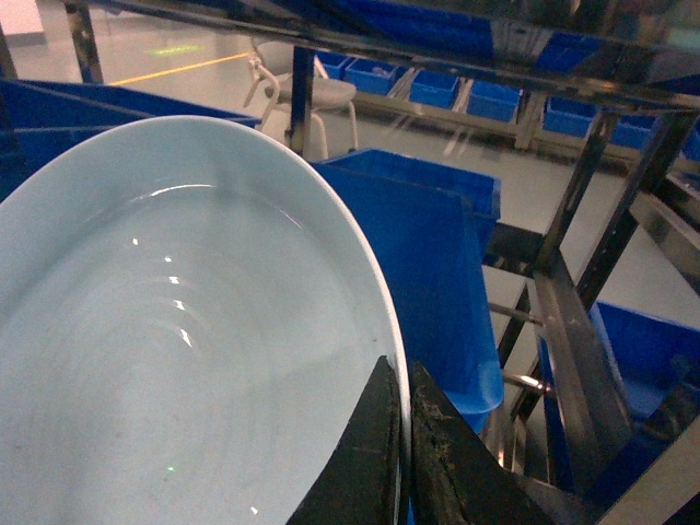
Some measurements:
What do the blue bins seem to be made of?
Plastic
Estimate how far the tray located at 165,350 lies from the point at 212,321 in the physical scene. Use centimetres. Just the number.
1.8
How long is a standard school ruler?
About 30 cm
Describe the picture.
A large white round dish fills the lower left in front of a dark gripper, with blue bins, metal racks and a pale chair behind.
How far off is the tray located at 165,350 from whoever took this picture, in centimetres? Just the number.
13.6
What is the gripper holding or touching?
A white round dish
